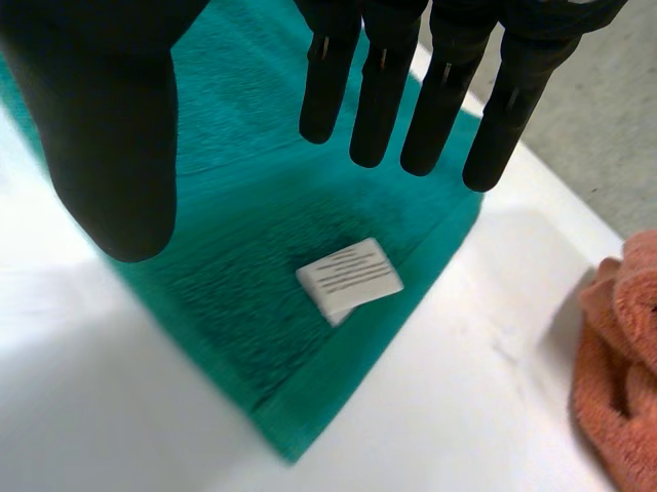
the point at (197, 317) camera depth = 126 mm.
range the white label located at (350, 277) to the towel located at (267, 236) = 38 mm.
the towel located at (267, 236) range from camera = 162 mm.
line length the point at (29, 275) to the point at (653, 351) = 227 mm.
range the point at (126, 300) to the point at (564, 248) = 340 mm.
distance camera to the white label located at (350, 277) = 169 mm.
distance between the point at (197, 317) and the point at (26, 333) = 44 mm.
